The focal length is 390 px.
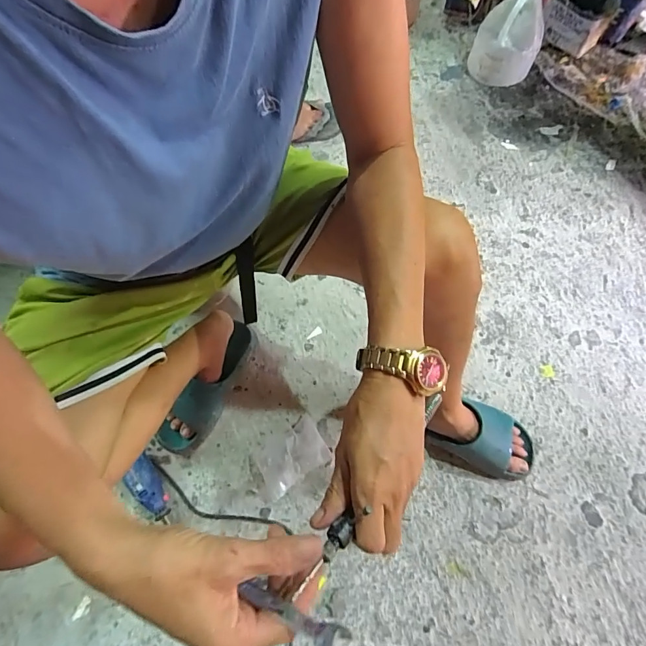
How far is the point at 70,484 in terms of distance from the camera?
261mm

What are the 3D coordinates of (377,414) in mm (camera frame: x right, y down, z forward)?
(42, 69, 300)

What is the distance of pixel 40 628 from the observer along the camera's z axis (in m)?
0.646

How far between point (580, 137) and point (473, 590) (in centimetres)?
108.3

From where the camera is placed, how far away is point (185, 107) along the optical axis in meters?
0.262

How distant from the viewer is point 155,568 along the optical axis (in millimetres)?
235

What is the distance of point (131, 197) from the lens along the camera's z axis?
0.272 m

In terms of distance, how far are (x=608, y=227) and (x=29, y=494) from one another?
1139 mm

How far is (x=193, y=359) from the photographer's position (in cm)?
62.3

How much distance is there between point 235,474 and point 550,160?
1.048 m

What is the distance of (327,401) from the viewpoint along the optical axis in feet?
2.558

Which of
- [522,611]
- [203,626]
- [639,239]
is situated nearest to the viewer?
[203,626]

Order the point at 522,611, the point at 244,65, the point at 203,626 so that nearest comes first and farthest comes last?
1. the point at 203,626
2. the point at 244,65
3. the point at 522,611

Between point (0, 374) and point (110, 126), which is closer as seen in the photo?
point (110, 126)

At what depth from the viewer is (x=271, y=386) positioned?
0.789 metres

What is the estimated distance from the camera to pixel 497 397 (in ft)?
2.576

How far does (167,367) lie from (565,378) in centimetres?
75.6

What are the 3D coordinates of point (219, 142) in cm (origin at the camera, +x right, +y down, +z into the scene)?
(-8.4, -14.6, 31.7)

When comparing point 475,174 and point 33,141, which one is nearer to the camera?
point 33,141

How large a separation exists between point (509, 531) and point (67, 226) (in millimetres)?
790

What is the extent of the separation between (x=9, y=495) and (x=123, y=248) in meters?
0.183

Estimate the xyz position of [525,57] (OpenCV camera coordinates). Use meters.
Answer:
(0.530, -0.695, 0.998)
